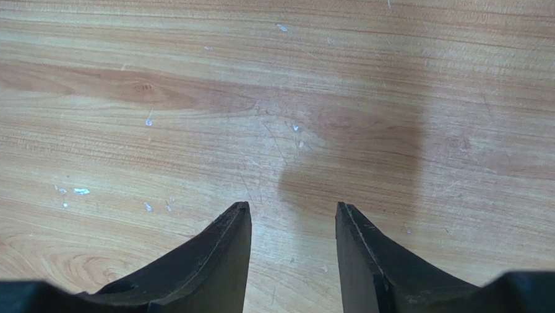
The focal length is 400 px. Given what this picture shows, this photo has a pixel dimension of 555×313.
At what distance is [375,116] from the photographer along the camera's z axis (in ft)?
0.513

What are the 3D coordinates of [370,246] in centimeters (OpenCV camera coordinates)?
(2.3, 2.2, 9.7)

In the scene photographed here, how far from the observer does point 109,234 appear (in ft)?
0.661

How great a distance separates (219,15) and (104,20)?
5.5 cm

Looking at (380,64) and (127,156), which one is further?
(127,156)

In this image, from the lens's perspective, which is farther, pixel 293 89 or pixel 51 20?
pixel 51 20

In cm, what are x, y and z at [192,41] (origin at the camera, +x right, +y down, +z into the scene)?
(-3.6, -4.9, 17.2)

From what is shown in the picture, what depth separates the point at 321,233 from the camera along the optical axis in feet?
0.560

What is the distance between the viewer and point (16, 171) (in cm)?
21.1

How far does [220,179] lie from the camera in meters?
0.180

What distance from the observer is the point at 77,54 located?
18.9 centimetres

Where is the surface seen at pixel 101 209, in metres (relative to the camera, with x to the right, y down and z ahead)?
(-0.087, 0.026, 0.200)

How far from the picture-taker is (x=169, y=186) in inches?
7.38

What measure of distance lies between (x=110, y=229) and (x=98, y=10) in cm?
10.3

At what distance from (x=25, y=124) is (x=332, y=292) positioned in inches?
6.76

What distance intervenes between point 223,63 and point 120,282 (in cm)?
11.1

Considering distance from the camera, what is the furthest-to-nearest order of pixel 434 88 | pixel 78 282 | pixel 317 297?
1. pixel 78 282
2. pixel 317 297
3. pixel 434 88

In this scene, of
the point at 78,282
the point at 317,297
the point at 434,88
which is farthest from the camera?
the point at 78,282

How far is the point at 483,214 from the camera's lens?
15.1 cm

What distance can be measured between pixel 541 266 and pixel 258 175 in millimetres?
118

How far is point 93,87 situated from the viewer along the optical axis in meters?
0.190

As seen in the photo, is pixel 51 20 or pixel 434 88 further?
pixel 51 20
